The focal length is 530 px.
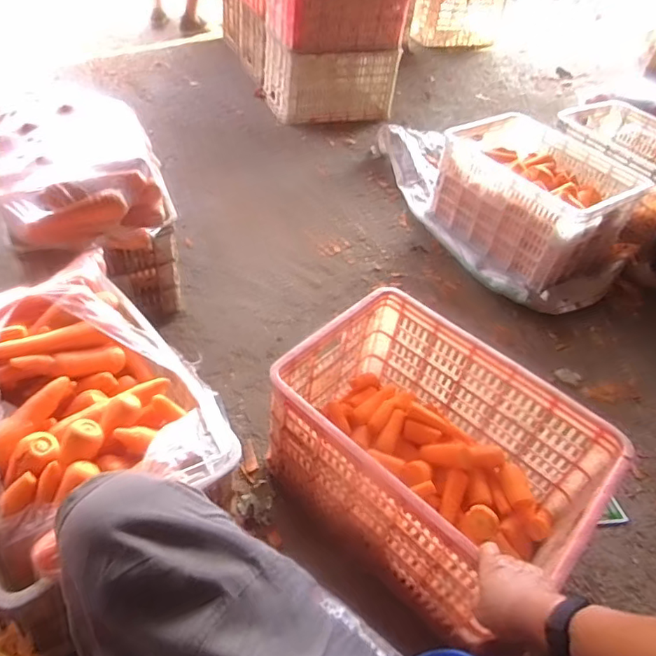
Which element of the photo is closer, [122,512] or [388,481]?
[122,512]

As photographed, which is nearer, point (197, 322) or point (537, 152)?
point (197, 322)

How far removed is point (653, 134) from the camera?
5.902ft

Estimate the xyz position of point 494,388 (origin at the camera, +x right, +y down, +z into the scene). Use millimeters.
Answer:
(308, 111, 1007)

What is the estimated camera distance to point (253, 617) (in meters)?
0.44

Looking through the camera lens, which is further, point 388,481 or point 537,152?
point 537,152

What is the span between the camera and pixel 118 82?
219.6 cm

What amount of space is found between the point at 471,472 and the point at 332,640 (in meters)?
0.60

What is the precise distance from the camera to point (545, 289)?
1497 mm

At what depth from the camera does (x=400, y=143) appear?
189.2 cm

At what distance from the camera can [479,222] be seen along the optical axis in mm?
1631

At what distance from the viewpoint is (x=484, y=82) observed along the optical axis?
8.325 feet

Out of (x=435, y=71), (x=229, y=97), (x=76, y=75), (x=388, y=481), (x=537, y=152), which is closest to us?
(x=388, y=481)

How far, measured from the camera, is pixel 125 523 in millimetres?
450

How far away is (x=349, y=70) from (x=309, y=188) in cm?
63.4

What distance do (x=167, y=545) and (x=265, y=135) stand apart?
177.9 cm

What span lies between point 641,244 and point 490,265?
422 mm

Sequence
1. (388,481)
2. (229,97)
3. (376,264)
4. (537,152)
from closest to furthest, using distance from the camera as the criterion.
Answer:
(388,481), (376,264), (537,152), (229,97)

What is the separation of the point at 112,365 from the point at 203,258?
0.68m

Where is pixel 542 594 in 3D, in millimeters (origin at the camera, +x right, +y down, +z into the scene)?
(233, 289, 599)

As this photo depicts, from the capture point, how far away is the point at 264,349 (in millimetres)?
1283

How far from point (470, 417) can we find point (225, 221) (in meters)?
0.96

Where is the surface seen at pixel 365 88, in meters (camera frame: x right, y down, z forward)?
(0.152, -0.972, 2.127)
